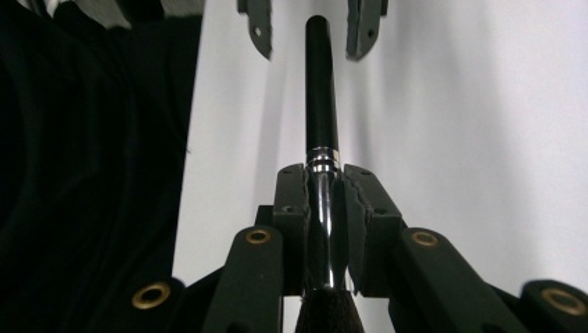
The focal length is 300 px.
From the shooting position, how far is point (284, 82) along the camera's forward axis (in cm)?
21.0

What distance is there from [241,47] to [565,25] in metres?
0.226

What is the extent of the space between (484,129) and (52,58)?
1.115ft

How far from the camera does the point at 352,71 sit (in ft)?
0.685

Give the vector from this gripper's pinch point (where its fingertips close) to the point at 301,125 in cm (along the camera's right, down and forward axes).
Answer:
(-0.4, -3.4, 8.8)

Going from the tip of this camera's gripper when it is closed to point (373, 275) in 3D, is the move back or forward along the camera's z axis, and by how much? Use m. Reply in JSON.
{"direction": "back", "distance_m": 0.041}

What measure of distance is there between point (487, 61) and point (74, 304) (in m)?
0.369

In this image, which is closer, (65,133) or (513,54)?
(513,54)

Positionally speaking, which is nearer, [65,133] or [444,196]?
[444,196]

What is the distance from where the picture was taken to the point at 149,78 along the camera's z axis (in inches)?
11.89

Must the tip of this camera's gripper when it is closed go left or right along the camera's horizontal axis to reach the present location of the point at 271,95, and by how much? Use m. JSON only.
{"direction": "left", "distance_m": 0.024}

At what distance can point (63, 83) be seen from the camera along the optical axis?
0.818 ft

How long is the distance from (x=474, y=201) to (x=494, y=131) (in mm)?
49

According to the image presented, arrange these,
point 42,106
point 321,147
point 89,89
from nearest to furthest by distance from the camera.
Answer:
point 321,147 → point 42,106 → point 89,89

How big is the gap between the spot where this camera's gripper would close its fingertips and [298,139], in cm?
8.9

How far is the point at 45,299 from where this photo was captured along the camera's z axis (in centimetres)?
24.0

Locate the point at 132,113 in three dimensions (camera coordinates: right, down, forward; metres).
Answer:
(-0.151, -0.050, 0.280)

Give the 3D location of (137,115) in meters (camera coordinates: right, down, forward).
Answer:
(-0.146, -0.047, 0.282)

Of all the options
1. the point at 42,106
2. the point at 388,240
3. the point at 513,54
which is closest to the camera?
the point at 388,240

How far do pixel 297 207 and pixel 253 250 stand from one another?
0.017 meters

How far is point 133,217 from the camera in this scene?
26.9 cm

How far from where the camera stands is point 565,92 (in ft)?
0.641

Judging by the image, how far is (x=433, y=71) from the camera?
8.07 inches

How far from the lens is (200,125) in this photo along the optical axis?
0.206m

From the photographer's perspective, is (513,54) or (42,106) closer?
(513,54)

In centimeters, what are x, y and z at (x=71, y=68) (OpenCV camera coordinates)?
(-19.2, -8.5, 25.9)

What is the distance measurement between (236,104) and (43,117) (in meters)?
0.155
